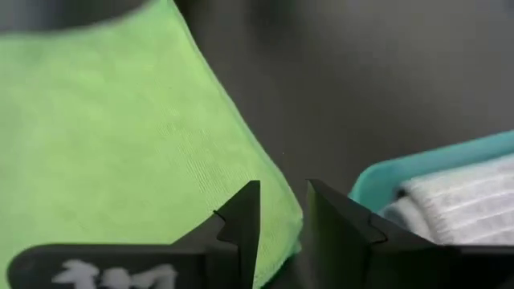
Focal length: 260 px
In the direction the fingers point, how far is the green cloth at [131, 149] ahead of the jaws?
[A] 50 mm
[B] 92 mm
[C] 27 mm
[D] 169 mm
=> [B]
How big is the sideways gap from the hand to the green cloth at [131, 149], and which way?
[A] 110 mm right
[B] 110 mm left
=> [B]
